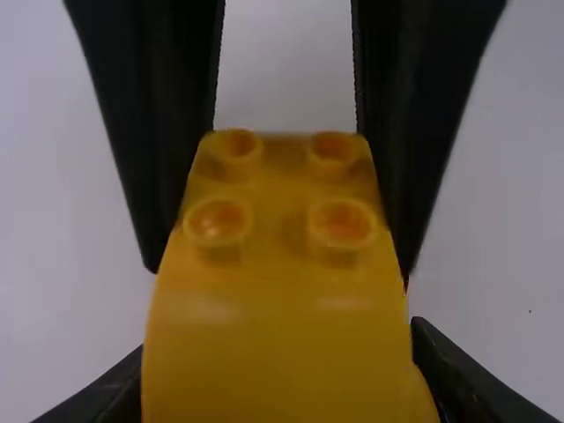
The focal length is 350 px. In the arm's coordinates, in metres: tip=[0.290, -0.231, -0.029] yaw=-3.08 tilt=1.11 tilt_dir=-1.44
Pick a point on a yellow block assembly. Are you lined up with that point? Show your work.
Yellow block assembly: at (286, 345)
Spot straight below the gripper: (291, 339)
Gap right in the picture ≈ 0.005 m
Gap up in the picture ≈ -0.014 m
Picture right, in the arm's axes = (cos(yaw), sin(yaw)) = (cos(-3.08), sin(-3.08)) = (-0.998, -0.062)
Picture up, in the arm's axes = (-sin(yaw), cos(yaw)) = (0.062, -0.998)
Move = gap right × picture right + gap up × picture up = 0.005 × (-0.998, -0.062) + (-0.014) × (0.062, -0.998) = (-0.006, 0.014) m
Goal = tip + move = (0.290, -0.231) + (-0.006, 0.014) = (0.284, -0.217) m
Length of the move = √((-0.006)² + 0.014²) = 0.015 m
Lined up (within 0.02 m)? 0.015 < 0.02, so yes
